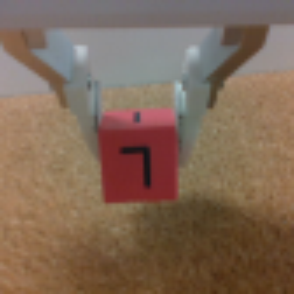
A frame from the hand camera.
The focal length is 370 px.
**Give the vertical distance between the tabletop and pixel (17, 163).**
0.0 centimeters

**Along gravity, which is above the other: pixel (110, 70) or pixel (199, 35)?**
pixel (199, 35)

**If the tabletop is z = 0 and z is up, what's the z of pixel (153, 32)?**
4.9 centimeters

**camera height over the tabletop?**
14.4 centimeters

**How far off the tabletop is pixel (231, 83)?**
0.0 centimeters

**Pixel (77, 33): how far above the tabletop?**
5.5 centimeters

